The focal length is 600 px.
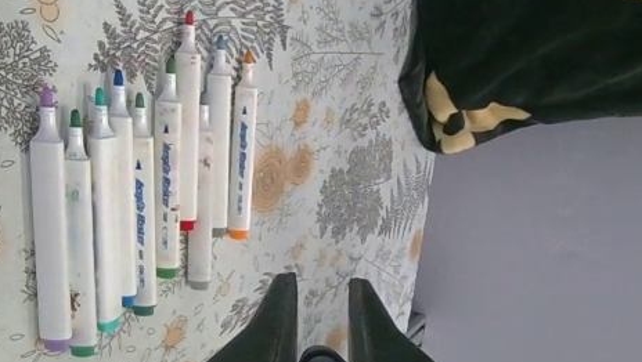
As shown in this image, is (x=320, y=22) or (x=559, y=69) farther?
(x=559, y=69)

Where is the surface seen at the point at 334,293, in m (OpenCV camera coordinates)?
(0.012, 0.102, 0.531)

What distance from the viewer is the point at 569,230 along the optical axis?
71.6 centimetres

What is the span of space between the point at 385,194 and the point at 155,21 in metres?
0.36

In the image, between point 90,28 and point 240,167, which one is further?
point 240,167

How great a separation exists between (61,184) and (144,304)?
8.3 cm

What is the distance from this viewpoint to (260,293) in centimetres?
41.5

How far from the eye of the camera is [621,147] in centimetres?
67.5

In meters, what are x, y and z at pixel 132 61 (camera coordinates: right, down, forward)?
(-0.086, -0.054, 0.276)

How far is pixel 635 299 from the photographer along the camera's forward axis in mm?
693

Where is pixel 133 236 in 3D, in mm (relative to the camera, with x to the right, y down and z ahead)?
(-88, 27, 282)

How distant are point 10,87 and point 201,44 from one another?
0.363ft

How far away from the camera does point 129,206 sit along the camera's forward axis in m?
0.28

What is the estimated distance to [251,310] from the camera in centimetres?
40.9

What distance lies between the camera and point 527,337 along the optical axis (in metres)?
0.76

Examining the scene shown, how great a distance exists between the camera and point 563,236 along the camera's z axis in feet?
2.37

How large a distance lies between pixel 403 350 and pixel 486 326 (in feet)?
2.44

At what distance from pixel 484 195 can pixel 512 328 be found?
18.2 centimetres

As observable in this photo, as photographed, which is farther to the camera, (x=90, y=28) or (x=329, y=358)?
(x=90, y=28)

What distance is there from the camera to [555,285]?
73.6cm

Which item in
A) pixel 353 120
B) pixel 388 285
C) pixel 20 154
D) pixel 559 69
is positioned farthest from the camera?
pixel 388 285

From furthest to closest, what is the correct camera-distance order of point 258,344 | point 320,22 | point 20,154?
1. point 320,22
2. point 20,154
3. point 258,344

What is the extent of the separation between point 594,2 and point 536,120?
0.15 m
